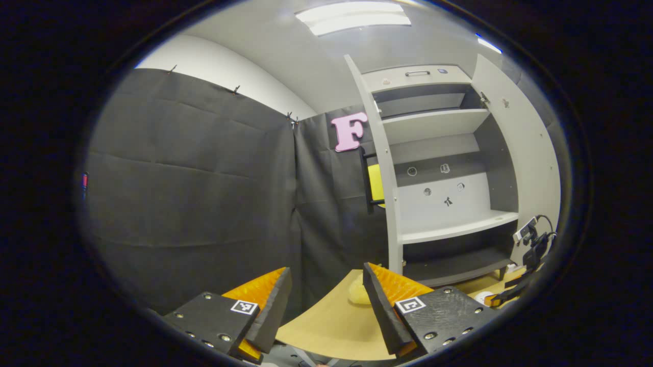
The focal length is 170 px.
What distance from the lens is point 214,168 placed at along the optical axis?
0.716 m

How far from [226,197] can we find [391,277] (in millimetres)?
875

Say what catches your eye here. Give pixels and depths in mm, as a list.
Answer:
- yellow plush toy (357, 293): 606 mm
- cabinet (448, 204): 593 mm

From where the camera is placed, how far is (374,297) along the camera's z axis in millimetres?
93

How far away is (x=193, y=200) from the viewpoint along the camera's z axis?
0.587 metres

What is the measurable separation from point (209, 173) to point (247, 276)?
67.1cm

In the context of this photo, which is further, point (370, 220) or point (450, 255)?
point (370, 220)

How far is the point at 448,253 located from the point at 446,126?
64.6cm

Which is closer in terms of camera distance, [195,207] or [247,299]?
[247,299]

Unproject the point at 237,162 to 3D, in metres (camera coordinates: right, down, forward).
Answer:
(-0.526, -0.159, 0.859)

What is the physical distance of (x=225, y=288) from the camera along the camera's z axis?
56.8cm

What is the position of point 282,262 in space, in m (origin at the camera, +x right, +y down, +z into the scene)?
(-0.276, 0.551, 0.915)

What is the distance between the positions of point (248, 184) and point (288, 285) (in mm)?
890

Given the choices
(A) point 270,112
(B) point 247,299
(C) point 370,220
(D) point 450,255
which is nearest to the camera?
(B) point 247,299

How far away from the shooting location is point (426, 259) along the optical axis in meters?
0.579

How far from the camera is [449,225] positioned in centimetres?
57.3

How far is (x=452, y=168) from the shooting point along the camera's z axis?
0.596 meters

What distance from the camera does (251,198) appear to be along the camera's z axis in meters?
0.895
